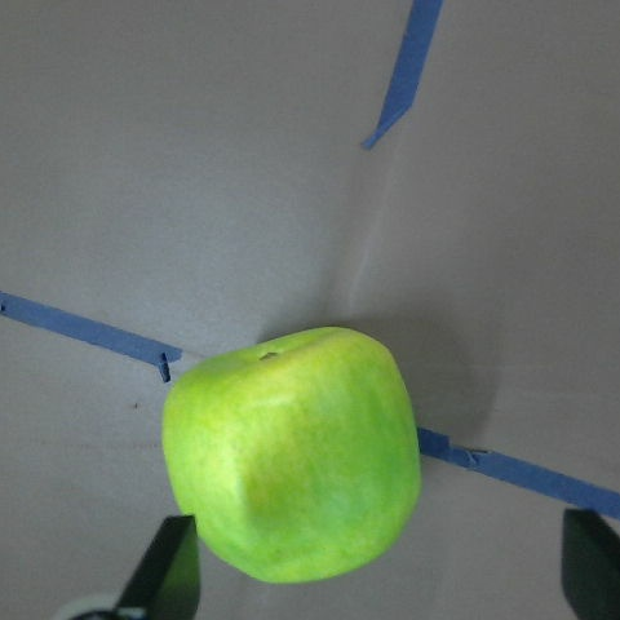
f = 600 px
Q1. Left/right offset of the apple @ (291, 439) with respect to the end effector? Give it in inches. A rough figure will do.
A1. 1 in left.

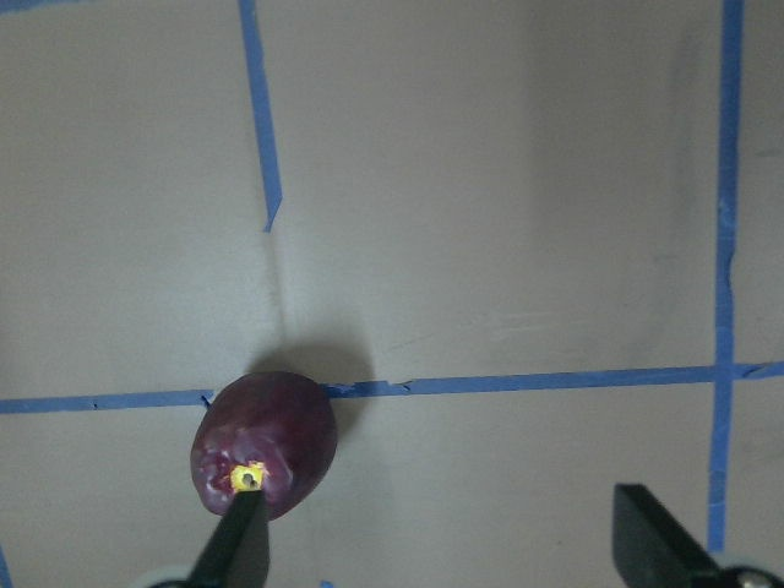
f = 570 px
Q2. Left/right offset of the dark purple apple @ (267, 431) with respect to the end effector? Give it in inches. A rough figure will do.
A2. 3 in left.

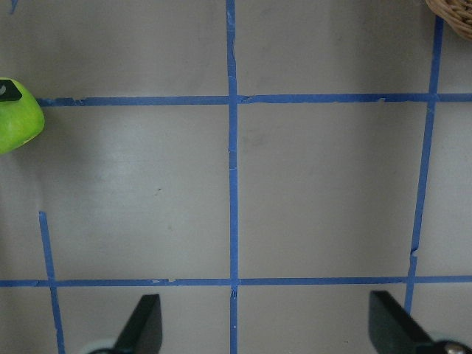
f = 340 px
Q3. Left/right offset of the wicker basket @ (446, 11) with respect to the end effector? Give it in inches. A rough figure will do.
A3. 7 in right.

